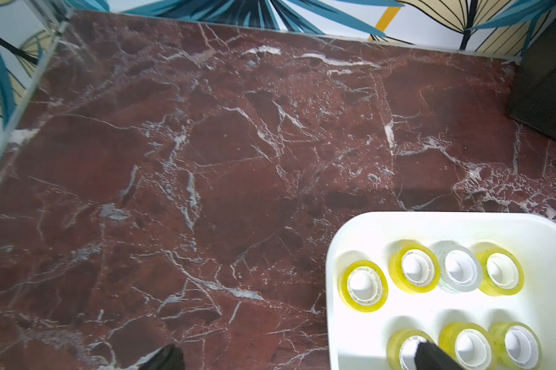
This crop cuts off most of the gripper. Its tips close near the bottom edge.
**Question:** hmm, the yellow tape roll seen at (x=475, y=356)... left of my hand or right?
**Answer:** Right

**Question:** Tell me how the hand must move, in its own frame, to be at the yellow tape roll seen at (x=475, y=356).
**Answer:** 173 millimetres to the right / 137 millimetres down / 93 millimetres forward

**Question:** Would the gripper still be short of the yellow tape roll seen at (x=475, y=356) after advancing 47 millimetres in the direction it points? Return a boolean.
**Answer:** True

